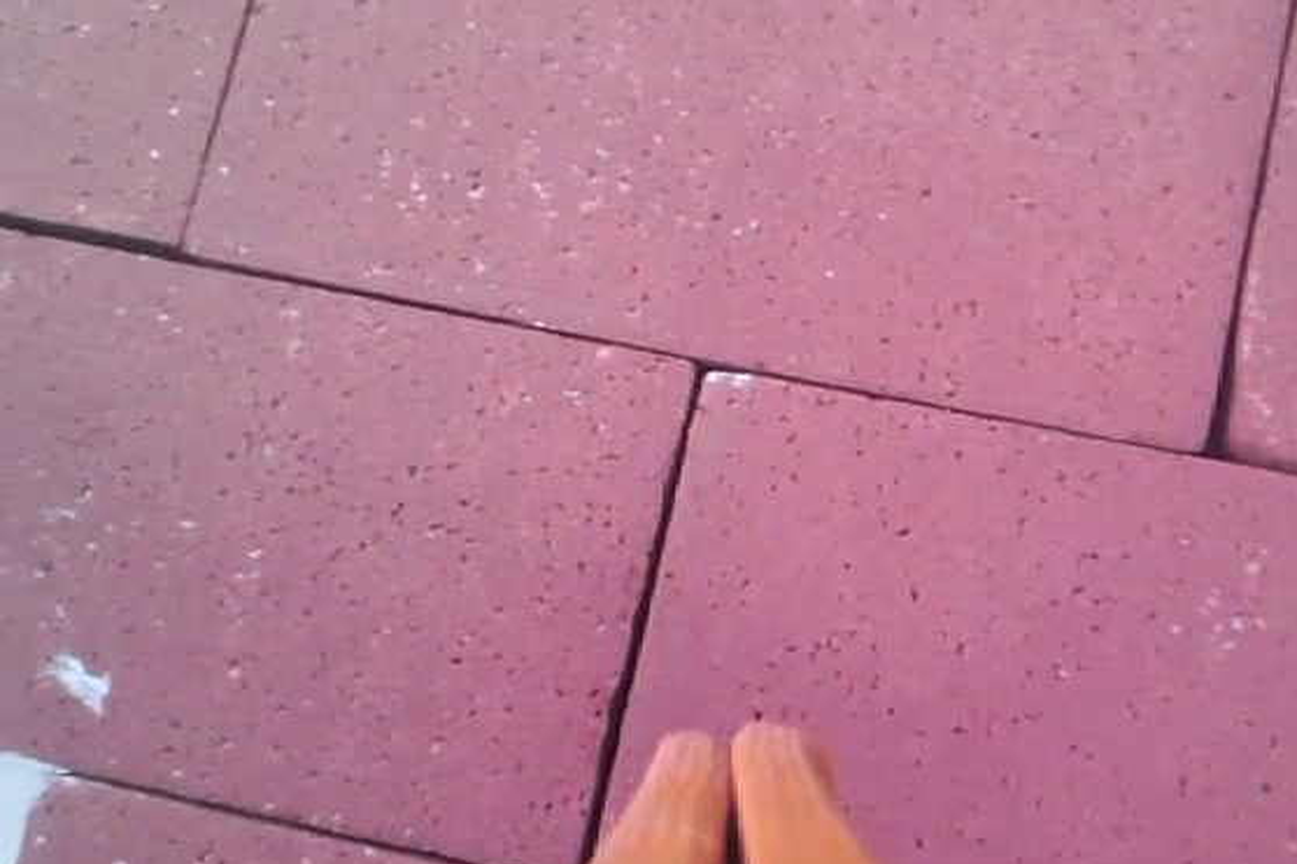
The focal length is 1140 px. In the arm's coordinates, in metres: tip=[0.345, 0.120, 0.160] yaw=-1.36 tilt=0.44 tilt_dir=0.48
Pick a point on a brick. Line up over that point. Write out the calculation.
Brick: at (338, 534)
Spot straight below the gripper: (802, 697)
Gap right in the picture ≈ -0.106 m
Gap up in the picture ≈ 0.034 m
Picture right, in the arm's axes = (cos(yaw), sin(yaw)) = (cos(-1.36), sin(-1.36)) = (0.209, -0.978)
Picture up, in the arm's axes = (-sin(yaw), cos(yaw)) = (0.978, 0.209)
Move = gap right × picture right + gap up × picture up = -0.106 × (0.209, -0.978) + 0.034 × (0.978, 0.209) = (0.011, 0.111) m
Target = tip + move = (0.345, 0.120) + (0.011, 0.111) = (0.356, 0.231) m
Distance to move = √(0.011² + 0.111²) = 0.112 m
Lined up before moving (within 0.02 m)? 0.112 ≥ 0.02, so no
